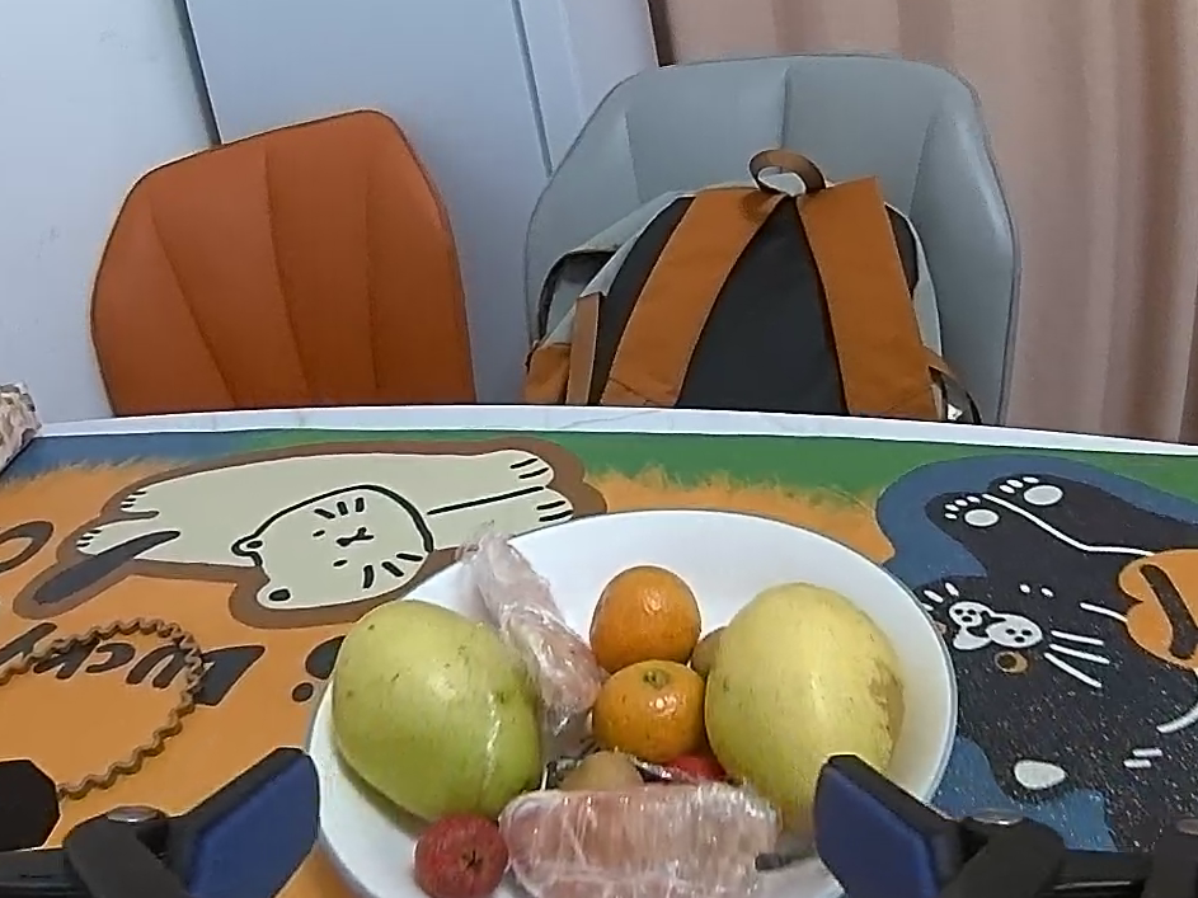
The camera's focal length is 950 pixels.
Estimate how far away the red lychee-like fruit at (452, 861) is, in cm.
26.6
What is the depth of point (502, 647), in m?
0.297
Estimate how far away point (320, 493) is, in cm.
53.7
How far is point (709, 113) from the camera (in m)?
0.854
